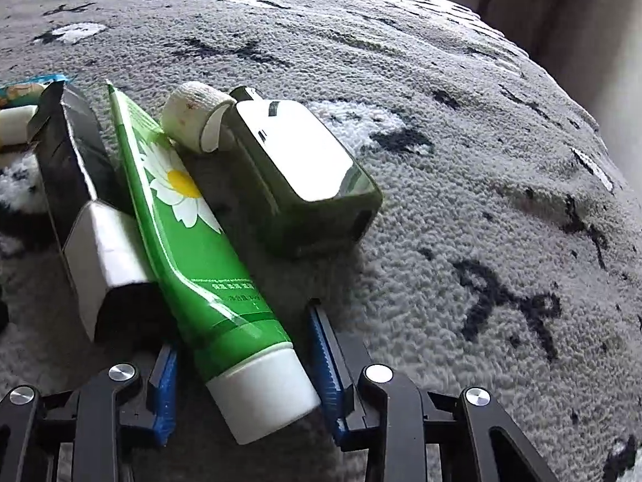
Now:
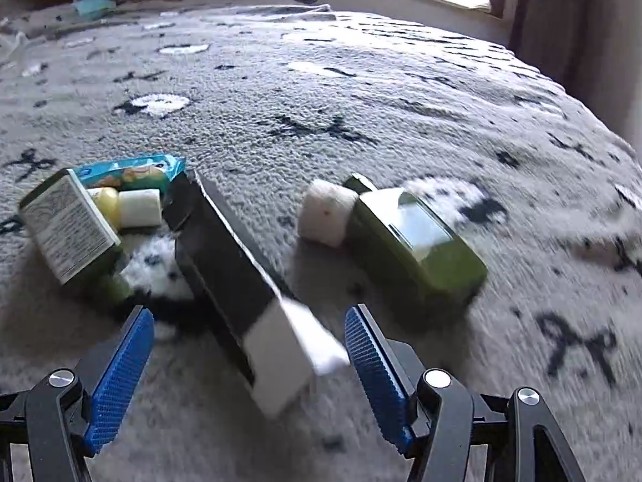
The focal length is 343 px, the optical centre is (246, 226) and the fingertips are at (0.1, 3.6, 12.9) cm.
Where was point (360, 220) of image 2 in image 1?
[231, 129]
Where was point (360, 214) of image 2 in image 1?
[229, 120]
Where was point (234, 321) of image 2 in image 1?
[59, 230]
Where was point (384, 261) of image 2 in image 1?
[247, 172]
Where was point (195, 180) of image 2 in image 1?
[62, 88]
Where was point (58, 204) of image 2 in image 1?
out of view
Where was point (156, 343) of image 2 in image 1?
[2, 257]
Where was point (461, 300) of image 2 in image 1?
[346, 227]
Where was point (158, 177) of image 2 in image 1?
[38, 93]
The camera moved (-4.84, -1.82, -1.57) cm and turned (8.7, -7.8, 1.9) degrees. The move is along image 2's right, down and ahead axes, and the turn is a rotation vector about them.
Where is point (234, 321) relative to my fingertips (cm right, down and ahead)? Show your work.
In image 1: (59, 230)
Lens distortion: too large to triangulate
Depth by eye ≈ 13.7 cm
Right of the camera = (x − centre x) × depth / focal length = (234 − 246) × 13.7 / 343 = -0.5 cm
Down from the camera = (y − centre y) × depth / focal length = (321 − 226) × 13.7 / 343 = 3.8 cm
Offset = (right, down, depth) − fingertips = (-0.5, 3.8, 13.7) − (0.1, 3.6, 12.9) = (-0.6, 0.2, 0.8) cm
Between the fingers? maybe
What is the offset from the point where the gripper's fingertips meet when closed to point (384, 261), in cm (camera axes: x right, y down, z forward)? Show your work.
In image 1: (247, 172)
Lens distortion: too large to triangulate
Depth by eye ≈ 15.9 cm
Right of the camera ≈ 6.8 cm
Down from the camera ≈ 1.7 cm
Offset = (right, down, depth) − fingertips = (6.8, 1.7, 15.9) − (0.1, 3.6, 12.9) = (6.7, -1.9, 3.0) cm
Between the fingers? no
